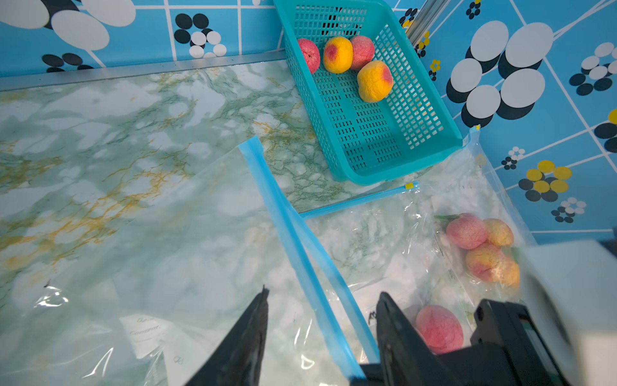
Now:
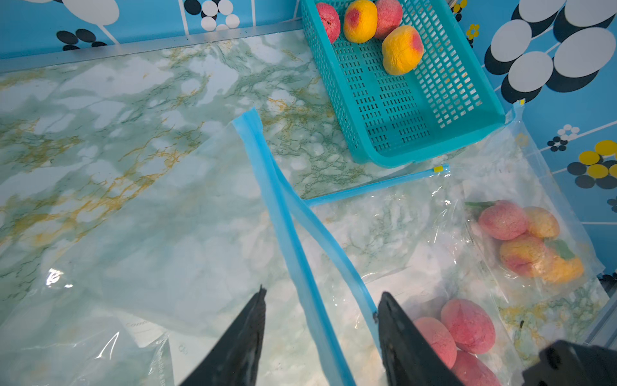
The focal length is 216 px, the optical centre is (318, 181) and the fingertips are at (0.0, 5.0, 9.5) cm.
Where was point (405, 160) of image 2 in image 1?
[379, 179]
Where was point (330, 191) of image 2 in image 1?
[312, 208]
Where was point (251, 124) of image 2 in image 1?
[253, 147]
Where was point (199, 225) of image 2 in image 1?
[183, 243]
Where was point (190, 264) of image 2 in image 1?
[174, 282]
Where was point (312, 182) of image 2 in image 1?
[295, 200]
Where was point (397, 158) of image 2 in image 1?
[372, 176]
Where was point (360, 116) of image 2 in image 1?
[338, 139]
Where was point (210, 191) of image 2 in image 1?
[196, 210]
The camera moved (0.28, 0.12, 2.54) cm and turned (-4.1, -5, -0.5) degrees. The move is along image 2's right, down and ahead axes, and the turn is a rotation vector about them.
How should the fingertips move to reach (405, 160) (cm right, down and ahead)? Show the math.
In image 1: (379, 179)
Lens distortion: small
Corrected for the turn = (379, 179) rotated by (4.1, 5, 0.5) degrees = (400, 164)
Disparity in x = 400 - 405 = -5 px, too small to triangulate
Depth ≈ 27.2 cm
Right of the camera ≈ 10.9 cm
Down from the camera ≈ -2.4 cm
Offset = (right, down, depth) - fingertips = (10.9, -2.4, 27.2) - (0.0, 5.0, 9.5) = (10.9, -7.4, 17.7) cm
Would closing now pinch that exact spot? no
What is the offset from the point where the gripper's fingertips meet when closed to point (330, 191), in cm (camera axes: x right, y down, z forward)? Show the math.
In image 1: (312, 208)
Lens distortion: small
Corrected for the turn = (312, 208) rotated by (4.1, 5, 0.5) degrees = (331, 192)
Disparity in x = 331 - 330 = 1 px, too small to triangulate
Depth ≈ 35.0 cm
Right of the camera = (x - centre x) · depth / focal length = (330 - 318) · 35.0 / 216 = 1.9 cm
Down from the camera = (y - centre y) · depth / focal length = (191 - 181) · 35.0 / 216 = 1.6 cm
Offset = (right, down, depth) - fingertips = (1.9, 1.6, 35.0) - (0.0, 5.0, 9.5) = (1.9, -3.4, 25.5) cm
Would closing now pinch that exact spot? no
